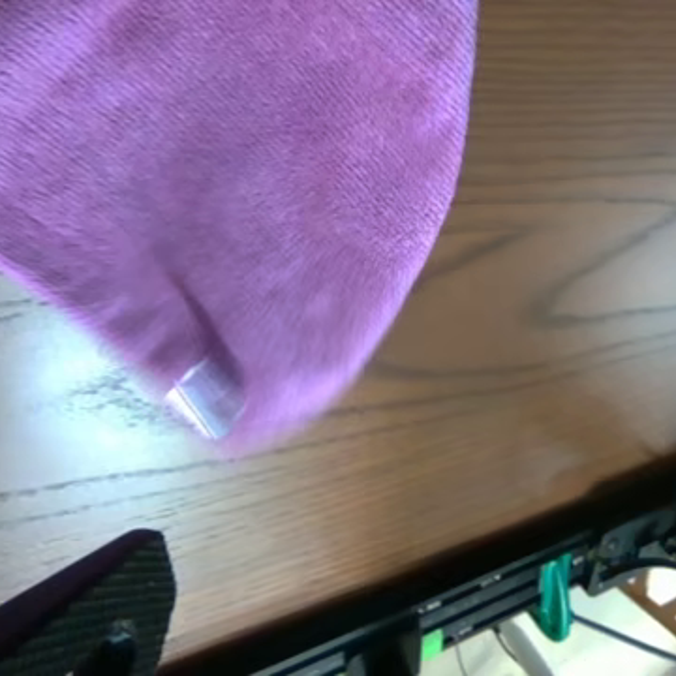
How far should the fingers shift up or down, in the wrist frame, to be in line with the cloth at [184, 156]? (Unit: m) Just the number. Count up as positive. +0.039
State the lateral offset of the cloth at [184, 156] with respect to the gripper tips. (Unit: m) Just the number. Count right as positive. -0.077
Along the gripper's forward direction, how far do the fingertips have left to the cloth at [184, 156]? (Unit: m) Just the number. 0.128
